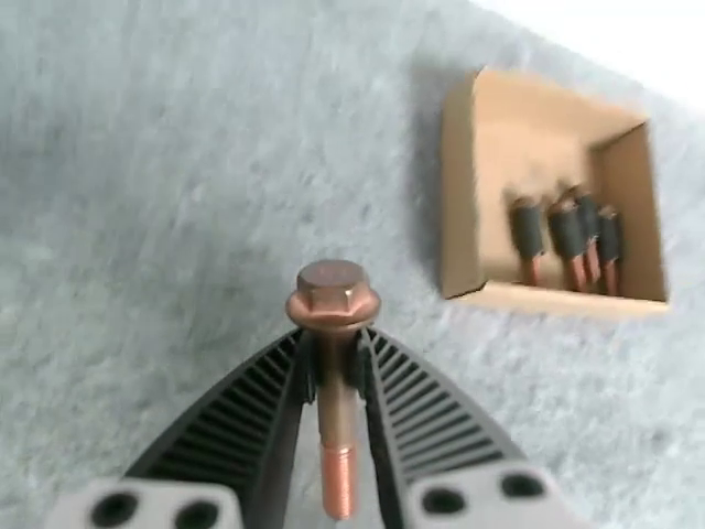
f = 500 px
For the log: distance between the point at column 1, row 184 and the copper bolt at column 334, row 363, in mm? I'd say 252 millimetres.
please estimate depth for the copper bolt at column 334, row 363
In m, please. 0.119 metres, roughly.
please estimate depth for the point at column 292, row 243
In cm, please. I'd estimate 31.6 centimetres.
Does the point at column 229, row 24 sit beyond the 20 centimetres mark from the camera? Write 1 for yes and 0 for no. 1
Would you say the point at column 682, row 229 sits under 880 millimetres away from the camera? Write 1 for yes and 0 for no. 1
